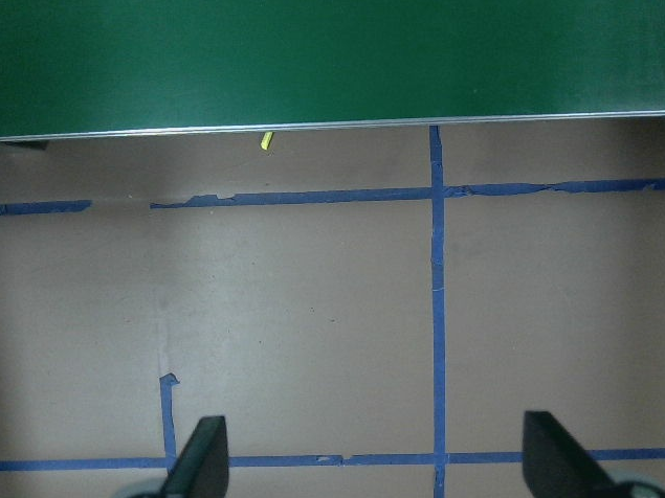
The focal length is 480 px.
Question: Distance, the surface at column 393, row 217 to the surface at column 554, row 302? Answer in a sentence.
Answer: Taking depth into account, the surface at column 393, row 217 and the surface at column 554, row 302 are 161 mm apart.

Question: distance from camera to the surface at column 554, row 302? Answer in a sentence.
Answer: Measured from the camera, the surface at column 554, row 302 is 425 mm away.

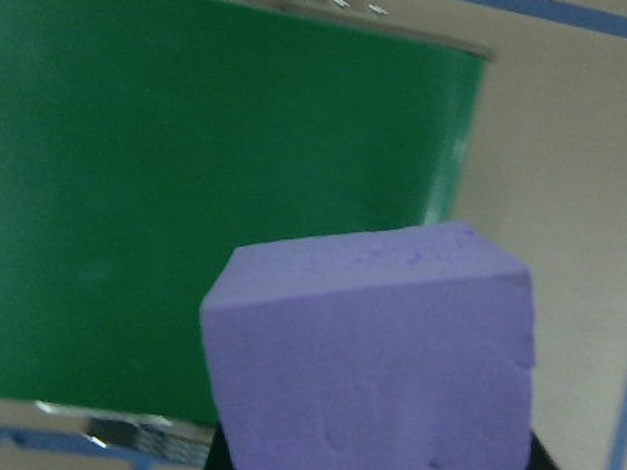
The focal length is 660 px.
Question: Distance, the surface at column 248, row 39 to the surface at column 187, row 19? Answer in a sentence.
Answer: Taking depth into account, the surface at column 248, row 39 and the surface at column 187, row 19 are 21 mm apart.

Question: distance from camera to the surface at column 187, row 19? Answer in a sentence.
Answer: Measured from the camera, the surface at column 187, row 19 is 219 mm away.

